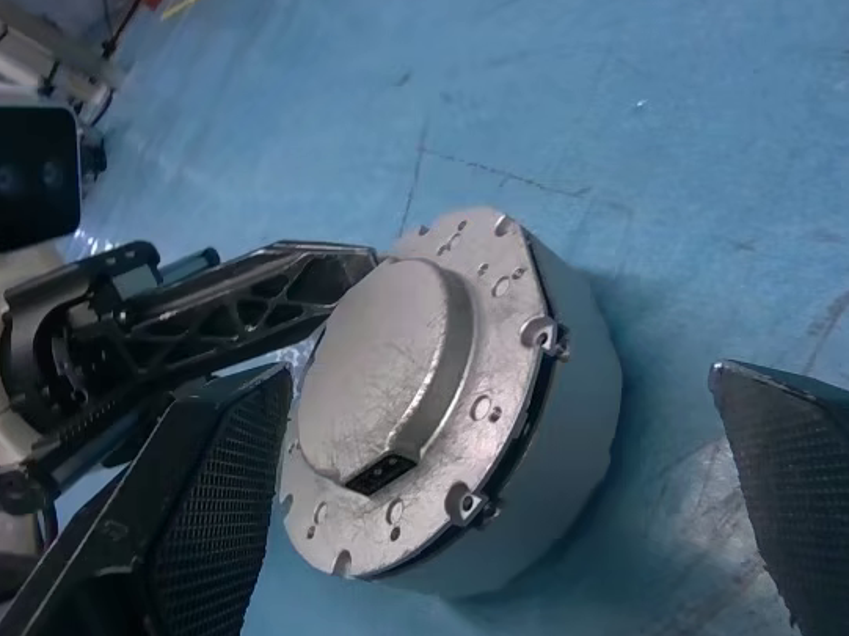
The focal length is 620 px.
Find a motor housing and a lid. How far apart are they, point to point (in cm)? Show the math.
Motor housing: at (573, 409), depth ≈ 13.1 cm
Lid: at (394, 368), depth ≈ 13.7 cm
Offset in the image plane ≈ 3.9 cm
Depth offset = 13.7 − 13.1 = 0.6 cm
Straight-line distance = √(offset in the image plane² + depth offset²) = √(3.9² + 0.6²) = 3.9 cm
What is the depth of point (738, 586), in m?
0.126
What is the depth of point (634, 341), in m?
0.164
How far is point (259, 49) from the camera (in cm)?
48.1
